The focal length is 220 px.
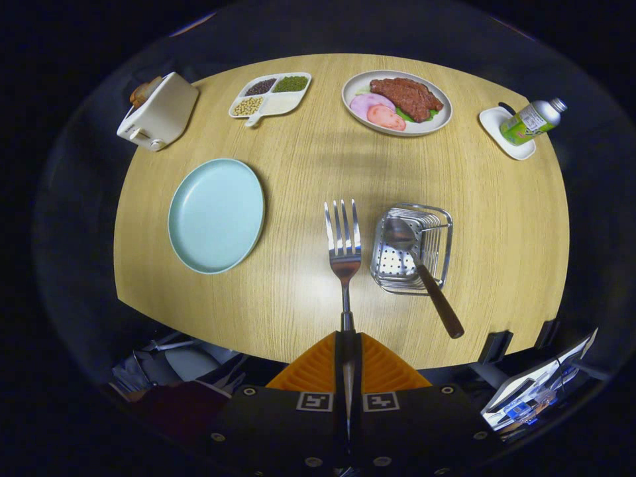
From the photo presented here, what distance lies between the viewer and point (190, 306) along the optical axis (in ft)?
1.132

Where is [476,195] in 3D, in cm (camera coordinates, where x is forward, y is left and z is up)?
(28.3, -25.6, 8.7)

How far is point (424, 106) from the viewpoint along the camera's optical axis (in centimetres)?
28.1

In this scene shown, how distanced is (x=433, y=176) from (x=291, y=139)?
0.250 metres

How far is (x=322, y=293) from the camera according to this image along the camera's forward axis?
0.308 metres

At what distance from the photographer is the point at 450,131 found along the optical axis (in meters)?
0.301

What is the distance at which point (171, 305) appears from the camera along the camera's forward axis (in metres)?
0.354

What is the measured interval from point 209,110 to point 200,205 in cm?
30.4

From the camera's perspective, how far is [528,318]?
23.7 centimetres

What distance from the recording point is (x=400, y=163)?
30.9 centimetres

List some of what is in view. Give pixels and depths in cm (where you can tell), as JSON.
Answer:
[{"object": "wire cutlery holder", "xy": [397, 264]}, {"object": "tabletop", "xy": [318, 173], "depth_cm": 32.9}, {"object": "fork", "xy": [344, 248]}, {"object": "white dish", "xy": [494, 123], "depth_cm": 27.7}, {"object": "pale blue plate", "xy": [216, 214], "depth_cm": 34.7}, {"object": "toaster", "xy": [159, 112]}]

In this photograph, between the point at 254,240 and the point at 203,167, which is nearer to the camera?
the point at 254,240

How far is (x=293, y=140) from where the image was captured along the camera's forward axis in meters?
0.344

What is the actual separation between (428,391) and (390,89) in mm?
470

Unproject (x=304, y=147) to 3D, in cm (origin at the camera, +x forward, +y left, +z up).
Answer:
(33.9, 2.8, 17.6)

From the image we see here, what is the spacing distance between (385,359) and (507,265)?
0.331 metres

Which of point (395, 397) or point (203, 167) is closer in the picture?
point (395, 397)

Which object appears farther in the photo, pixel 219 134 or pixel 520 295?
pixel 219 134
